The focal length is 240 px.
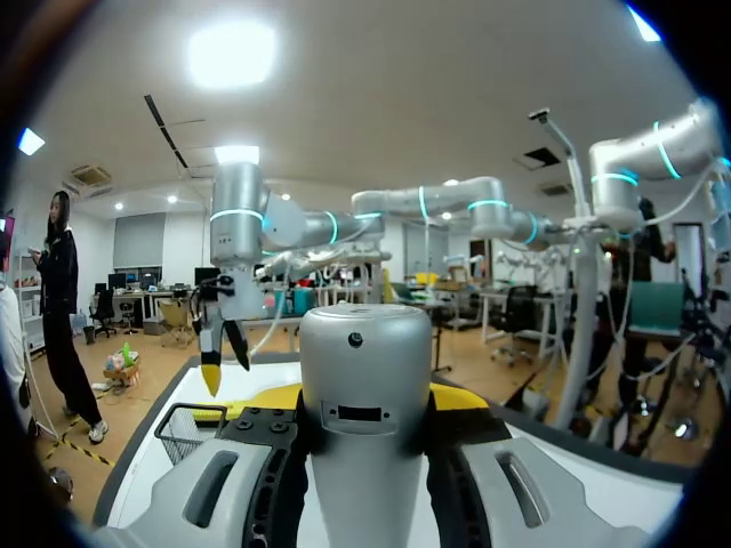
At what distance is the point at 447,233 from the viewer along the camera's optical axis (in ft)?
17.055

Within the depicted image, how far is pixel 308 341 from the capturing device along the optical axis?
3.10 inches

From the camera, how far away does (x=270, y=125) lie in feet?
6.800

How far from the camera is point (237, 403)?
0.349 m

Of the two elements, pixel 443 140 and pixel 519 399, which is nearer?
pixel 519 399

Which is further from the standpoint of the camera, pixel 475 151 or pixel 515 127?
pixel 475 151

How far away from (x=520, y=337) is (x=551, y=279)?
1.059 meters

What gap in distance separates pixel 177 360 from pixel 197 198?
302.4 centimetres

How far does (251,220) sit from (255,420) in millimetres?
359

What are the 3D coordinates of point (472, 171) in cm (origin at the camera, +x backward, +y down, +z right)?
(-324.1, -171.5, 156.4)

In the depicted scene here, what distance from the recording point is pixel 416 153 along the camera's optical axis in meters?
2.896

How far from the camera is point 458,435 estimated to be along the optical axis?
0.207ft

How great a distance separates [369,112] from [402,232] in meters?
3.104

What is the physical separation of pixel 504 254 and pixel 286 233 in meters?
3.579

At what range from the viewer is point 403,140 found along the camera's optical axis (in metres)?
2.578

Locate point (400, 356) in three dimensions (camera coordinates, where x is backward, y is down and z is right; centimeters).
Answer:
(-7.4, 2.4, 0.9)

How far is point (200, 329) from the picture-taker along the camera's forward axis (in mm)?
300

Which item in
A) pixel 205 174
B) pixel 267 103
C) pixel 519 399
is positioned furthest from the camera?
pixel 205 174

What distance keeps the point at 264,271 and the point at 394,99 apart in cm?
191.4

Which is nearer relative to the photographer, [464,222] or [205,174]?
[205,174]

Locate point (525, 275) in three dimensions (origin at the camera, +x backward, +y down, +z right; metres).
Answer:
(-3.201, -0.104, 2.390)

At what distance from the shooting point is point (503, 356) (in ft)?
8.147

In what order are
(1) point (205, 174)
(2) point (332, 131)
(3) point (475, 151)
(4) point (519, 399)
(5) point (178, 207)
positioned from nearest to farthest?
(4) point (519, 399) < (2) point (332, 131) < (3) point (475, 151) < (1) point (205, 174) < (5) point (178, 207)
